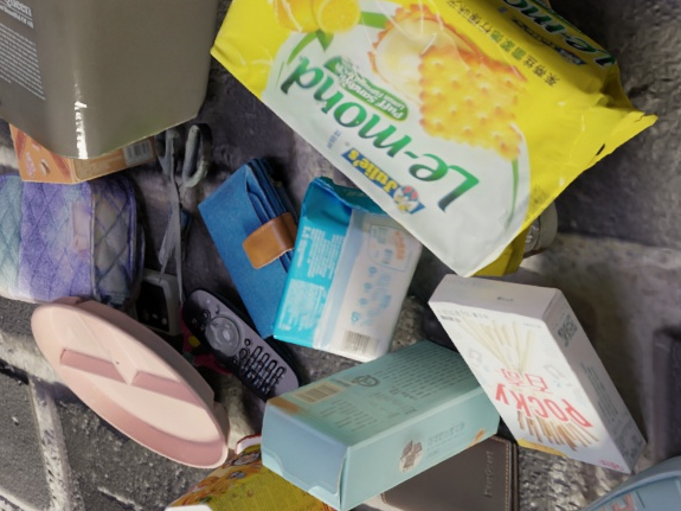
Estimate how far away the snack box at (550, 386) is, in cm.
68.3
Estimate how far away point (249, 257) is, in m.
0.879
